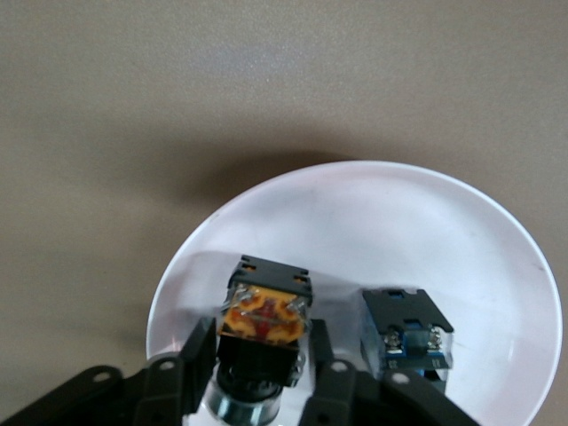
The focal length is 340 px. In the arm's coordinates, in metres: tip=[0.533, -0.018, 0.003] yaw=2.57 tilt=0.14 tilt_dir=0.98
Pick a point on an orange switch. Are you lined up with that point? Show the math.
Orange switch: at (264, 318)
Going straight down, the gripper lands at: (263, 339)
Gap right in the image: about 0.003 m
Gap up in the image: about 0.027 m
Image right, in the arm's axes = (cos(yaw), sin(yaw)) = (cos(2.57), sin(2.57)) = (-0.841, 0.541)
Image up, in the arm's axes = (-sin(yaw), cos(yaw)) = (-0.541, -0.841)
Move = gap right * image right + gap up * image up = 0.003 * (-0.841, 0.541) + 0.027 * (-0.541, -0.841) = (-0.017, -0.021) m
New position = tip + move = (0.533, -0.018) + (-0.017, -0.021) = (0.516, -0.039) m
Length of the move = sqrt((-0.017)^2 + (-0.021)^2) = 0.027 m
Lined up (within 0.02 m)? 0.027 >= 0.02, so no
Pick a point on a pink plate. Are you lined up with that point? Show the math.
Pink plate: at (373, 213)
Going straight down, the gripper lands at: (263, 339)
Gap right in the image: about 0.050 m
Gap up in the image: about 0.062 m
Image right, in the arm's axes = (cos(yaw), sin(yaw)) = (cos(2.57), sin(2.57)) = (-0.841, 0.541)
Image up, in the arm's axes = (-sin(yaw), cos(yaw)) = (-0.541, -0.841)
Move = gap right * image right + gap up * image up = 0.050 * (-0.841, 0.541) + 0.062 * (-0.541, -0.841) = (-0.076, -0.025) m
New position = tip + move = (0.533, -0.018) + (-0.076, -0.025) = (0.457, -0.043) m
Length of the move = sqrt((-0.076)^2 + (-0.025)^2) = 0.080 m
Lined up (within 0.02 m)? 0.080 >= 0.02, so no
